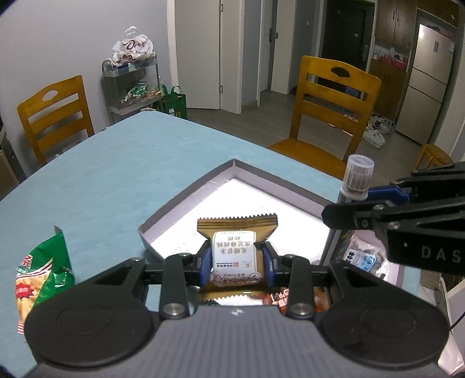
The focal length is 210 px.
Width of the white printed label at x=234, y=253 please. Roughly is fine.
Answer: 1 inch
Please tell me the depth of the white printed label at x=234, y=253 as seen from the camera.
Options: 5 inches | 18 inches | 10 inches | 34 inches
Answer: 5 inches
